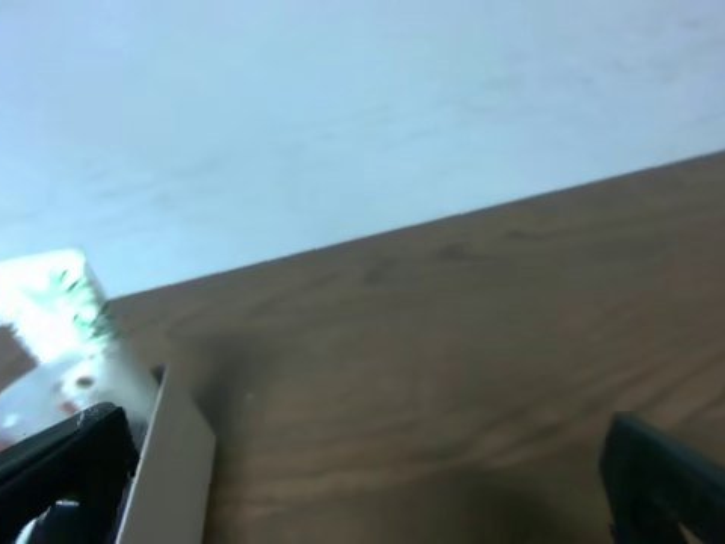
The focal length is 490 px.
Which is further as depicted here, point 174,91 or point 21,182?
point 21,182

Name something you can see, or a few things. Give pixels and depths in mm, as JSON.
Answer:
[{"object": "container wall", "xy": [175, 452], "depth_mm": 335}]

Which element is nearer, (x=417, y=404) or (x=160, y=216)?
(x=417, y=404)

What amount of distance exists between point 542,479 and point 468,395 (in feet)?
0.286

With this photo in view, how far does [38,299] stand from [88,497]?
9.24 inches

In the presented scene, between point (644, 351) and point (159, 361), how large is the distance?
0.464m

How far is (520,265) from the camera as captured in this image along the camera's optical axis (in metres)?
0.517

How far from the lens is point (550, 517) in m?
0.302

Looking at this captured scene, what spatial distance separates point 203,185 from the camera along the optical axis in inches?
22.58

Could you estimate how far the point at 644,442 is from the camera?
0.082 metres

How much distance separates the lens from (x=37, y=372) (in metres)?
0.267

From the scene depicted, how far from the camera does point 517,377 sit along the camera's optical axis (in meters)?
0.397

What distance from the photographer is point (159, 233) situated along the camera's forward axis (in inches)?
23.85

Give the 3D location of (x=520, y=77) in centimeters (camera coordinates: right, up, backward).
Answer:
(17.4, 21.4, -53.7)

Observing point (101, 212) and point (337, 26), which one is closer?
point (337, 26)

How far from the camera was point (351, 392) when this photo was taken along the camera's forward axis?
1.397ft

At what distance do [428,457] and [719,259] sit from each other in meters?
0.337

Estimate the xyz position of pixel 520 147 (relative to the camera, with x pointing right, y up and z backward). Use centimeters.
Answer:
(18.8, 14.8, -58.3)
